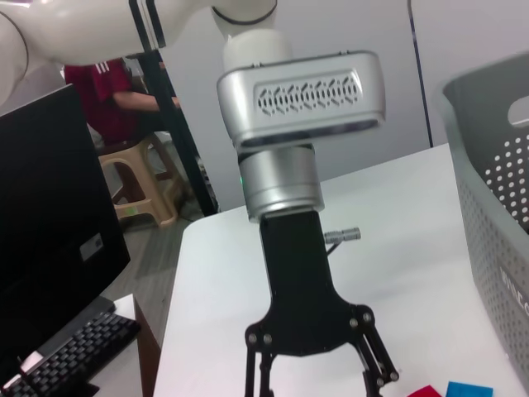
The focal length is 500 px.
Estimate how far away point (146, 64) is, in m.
1.112
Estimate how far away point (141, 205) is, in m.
2.427
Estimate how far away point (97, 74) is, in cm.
208.9
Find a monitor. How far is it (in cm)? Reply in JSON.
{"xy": [50, 224], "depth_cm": 77.8}
